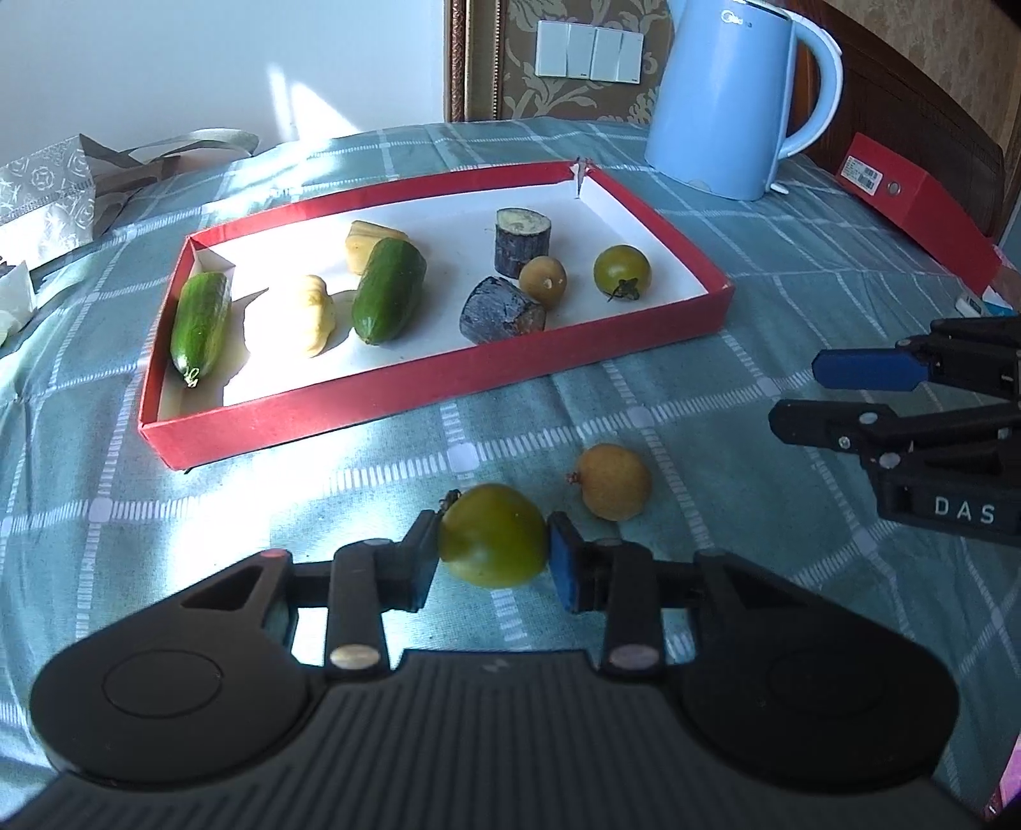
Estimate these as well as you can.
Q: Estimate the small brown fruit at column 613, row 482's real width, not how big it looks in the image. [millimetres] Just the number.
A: 27
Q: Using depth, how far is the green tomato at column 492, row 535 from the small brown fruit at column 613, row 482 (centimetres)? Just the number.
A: 6.1
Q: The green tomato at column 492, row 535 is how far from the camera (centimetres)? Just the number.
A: 13.4
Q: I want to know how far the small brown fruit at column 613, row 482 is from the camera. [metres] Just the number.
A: 0.174
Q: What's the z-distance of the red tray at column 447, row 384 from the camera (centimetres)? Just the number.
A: 21.3
